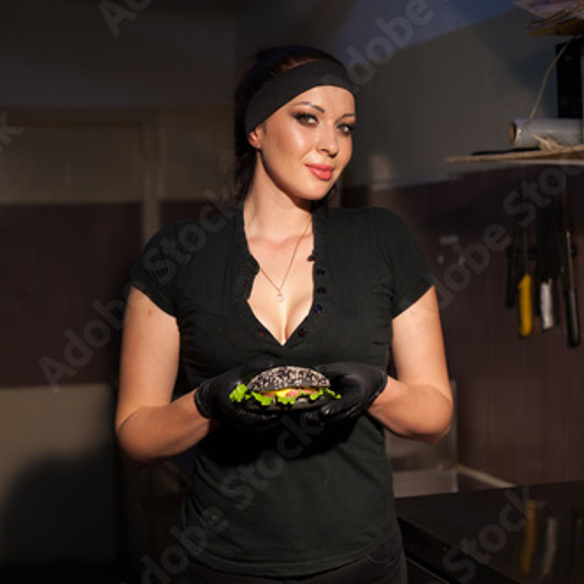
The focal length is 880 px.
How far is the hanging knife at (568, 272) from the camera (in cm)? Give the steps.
Edge pixels: (563, 196), (572, 347)
True size parallel to the image plane ≈ 29.7 cm
Size in the image = √((572 - 563)² + (347 - 196)²) = 151 px
Distance = focal length · true size / size in the image = 880 · 29.7 / 151 = 173.1 cm
